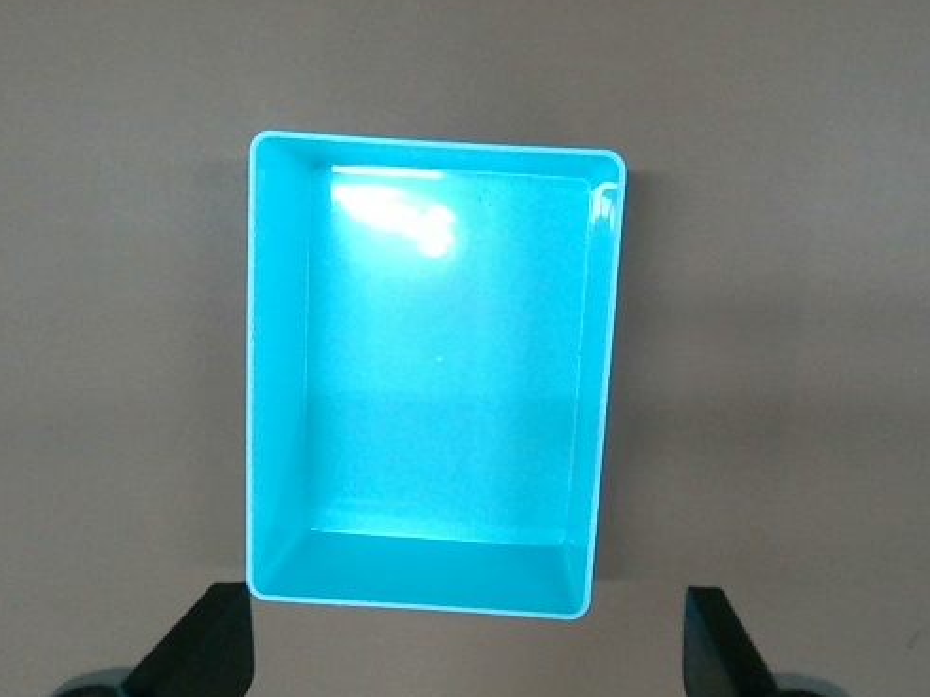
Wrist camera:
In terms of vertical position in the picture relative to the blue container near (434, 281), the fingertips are further down.
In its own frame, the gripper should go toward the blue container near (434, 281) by 53 mm to the left and 80 mm up.
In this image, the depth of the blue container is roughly 581 mm.
